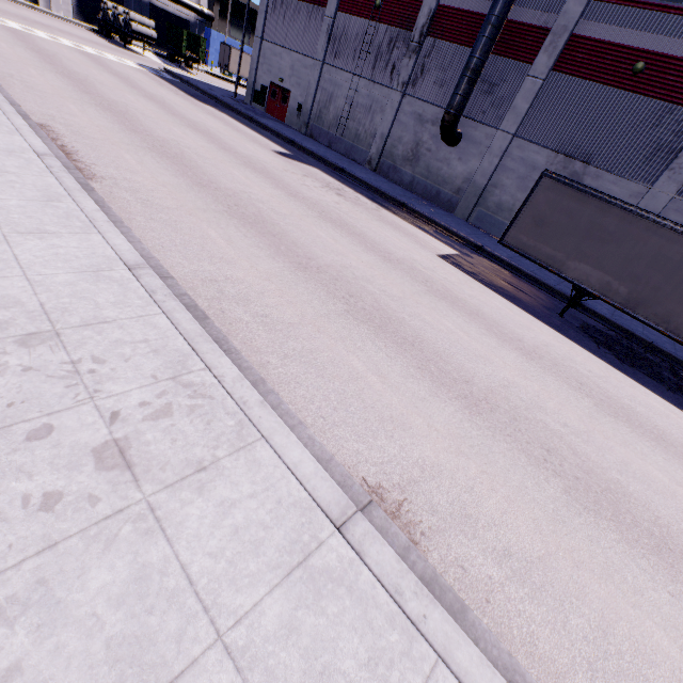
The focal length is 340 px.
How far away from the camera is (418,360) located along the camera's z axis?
6.88 metres

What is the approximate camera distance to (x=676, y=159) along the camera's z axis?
48.9ft

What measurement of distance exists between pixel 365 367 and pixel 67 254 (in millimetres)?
5037

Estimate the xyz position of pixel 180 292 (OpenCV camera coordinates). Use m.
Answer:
(-2.73, -0.82, 5.80)

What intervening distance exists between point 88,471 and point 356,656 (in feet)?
8.84

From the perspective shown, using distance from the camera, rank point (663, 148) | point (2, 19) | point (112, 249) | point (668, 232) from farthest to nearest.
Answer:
point (2, 19) > point (663, 148) > point (668, 232) > point (112, 249)

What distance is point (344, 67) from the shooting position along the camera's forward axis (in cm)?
2467

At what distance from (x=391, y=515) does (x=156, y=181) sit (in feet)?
33.8

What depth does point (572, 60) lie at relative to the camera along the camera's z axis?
16.5 meters

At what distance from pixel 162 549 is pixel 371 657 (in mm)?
1848

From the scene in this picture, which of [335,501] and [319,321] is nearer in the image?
[335,501]

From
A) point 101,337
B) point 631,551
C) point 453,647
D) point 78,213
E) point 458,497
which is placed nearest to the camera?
point 453,647

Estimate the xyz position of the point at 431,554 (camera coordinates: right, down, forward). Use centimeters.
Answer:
(99, 234, 376)

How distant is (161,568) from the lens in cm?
264

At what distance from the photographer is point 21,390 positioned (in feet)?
11.0

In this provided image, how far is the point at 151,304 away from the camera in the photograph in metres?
5.00

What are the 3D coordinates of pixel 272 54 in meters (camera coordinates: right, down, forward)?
(-5.80, -24.14, 28.77)

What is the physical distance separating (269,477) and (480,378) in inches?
205

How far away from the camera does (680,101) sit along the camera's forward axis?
14.6m

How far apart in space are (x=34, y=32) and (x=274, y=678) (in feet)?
122

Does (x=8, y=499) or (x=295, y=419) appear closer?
(x=8, y=499)

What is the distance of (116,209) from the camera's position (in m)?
7.48

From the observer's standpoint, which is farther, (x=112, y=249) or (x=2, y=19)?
(x=2, y=19)
